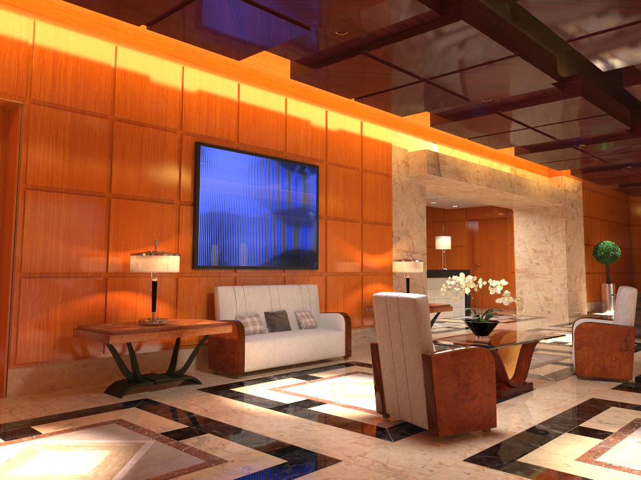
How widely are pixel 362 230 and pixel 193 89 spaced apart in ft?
11.2

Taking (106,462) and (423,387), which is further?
(423,387)

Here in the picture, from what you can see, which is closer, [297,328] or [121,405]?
[121,405]

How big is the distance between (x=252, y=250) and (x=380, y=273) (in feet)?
8.82

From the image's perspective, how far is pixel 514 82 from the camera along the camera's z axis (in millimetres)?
6354

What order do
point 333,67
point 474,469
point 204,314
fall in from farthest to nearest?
point 204,314
point 333,67
point 474,469

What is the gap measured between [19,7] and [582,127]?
24.6 ft

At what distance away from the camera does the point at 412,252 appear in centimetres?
948

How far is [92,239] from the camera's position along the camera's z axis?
17.8 feet

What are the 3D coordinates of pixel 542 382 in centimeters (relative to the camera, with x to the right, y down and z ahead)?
(224, 167, 560)

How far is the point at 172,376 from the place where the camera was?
5.33 m

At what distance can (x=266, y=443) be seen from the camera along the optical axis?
3.61 metres

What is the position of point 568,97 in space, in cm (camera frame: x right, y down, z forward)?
(311, -151, 696)

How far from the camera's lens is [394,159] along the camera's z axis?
364 inches

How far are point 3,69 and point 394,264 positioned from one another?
547cm

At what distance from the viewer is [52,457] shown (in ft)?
10.9

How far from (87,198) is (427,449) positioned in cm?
389

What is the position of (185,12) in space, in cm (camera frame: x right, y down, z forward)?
(-114, -173, 467)

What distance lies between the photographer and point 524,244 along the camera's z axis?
47.0ft

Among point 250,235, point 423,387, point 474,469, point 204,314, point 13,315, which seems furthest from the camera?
point 250,235

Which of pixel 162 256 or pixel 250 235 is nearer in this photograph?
pixel 162 256

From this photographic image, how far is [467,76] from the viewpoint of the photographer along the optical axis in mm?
6176

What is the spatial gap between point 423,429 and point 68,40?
4.75 metres
